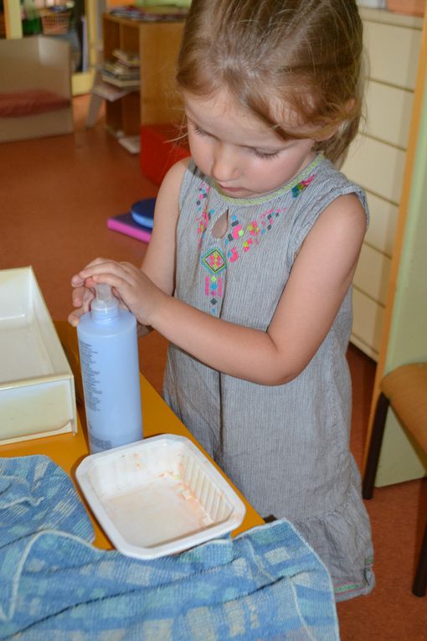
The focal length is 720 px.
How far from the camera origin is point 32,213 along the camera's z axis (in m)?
3.58

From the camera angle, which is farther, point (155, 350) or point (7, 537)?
point (155, 350)

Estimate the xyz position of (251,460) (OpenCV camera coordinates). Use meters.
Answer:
(0.06, 0.20, 1.05)

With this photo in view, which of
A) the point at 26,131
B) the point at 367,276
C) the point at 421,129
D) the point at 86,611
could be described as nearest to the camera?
the point at 86,611

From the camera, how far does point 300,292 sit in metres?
0.88

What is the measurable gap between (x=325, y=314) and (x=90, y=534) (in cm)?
39

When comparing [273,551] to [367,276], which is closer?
[273,551]

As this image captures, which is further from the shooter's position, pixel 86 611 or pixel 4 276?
pixel 4 276

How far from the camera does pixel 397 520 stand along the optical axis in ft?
5.71

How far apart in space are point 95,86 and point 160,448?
4.48m

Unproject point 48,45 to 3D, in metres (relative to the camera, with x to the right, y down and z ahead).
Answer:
(-1.11, -1.85, 4.87)

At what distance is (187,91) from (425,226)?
2.65 ft

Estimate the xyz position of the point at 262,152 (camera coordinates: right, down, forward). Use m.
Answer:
(0.05, -0.19, 0.80)

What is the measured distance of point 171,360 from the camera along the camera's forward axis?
45.0 inches

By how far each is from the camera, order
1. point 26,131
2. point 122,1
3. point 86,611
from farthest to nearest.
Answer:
point 122,1 > point 26,131 > point 86,611

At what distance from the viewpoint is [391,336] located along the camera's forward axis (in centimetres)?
159

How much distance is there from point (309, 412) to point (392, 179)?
1.13 meters

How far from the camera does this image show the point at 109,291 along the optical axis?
0.76 m

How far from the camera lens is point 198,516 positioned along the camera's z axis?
75cm

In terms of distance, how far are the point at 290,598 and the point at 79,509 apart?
23 cm

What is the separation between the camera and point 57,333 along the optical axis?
1.04 meters

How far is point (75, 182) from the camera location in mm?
4012

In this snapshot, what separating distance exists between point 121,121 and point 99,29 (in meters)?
1.14
